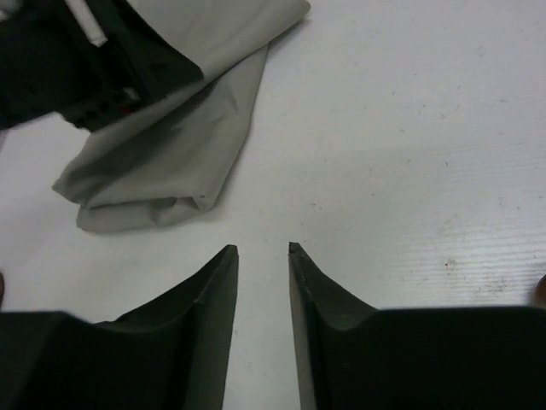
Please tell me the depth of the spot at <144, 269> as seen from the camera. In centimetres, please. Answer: In camera coordinates, the spot at <144, 269> has a depth of 35 cm.
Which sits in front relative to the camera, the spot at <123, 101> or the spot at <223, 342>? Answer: In this photo, of the spot at <123, 101> and the spot at <223, 342>, the one closer to the camera is the spot at <223, 342>.
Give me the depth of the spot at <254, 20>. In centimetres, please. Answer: The picture puts the spot at <254, 20> at a depth of 39 cm.
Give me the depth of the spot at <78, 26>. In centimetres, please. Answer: The spot at <78, 26> has a depth from the camera of 21 cm.
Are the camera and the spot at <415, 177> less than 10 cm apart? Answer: No
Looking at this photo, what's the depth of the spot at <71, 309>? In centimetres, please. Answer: The picture puts the spot at <71, 309> at a depth of 37 cm.
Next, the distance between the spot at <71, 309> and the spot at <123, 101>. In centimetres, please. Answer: The straight-line distance between the spot at <71, 309> and the spot at <123, 101> is 27 cm.
